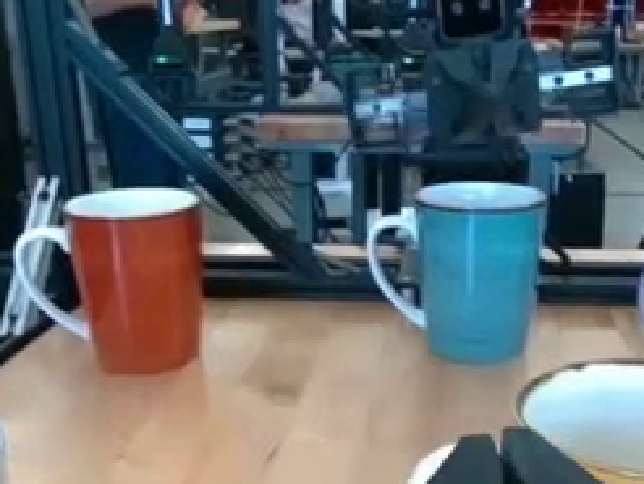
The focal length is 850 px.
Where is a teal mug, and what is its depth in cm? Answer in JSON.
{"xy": [480, 265], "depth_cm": 59.3}
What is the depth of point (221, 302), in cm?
75.7
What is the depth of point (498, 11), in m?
0.564
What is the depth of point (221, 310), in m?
0.735
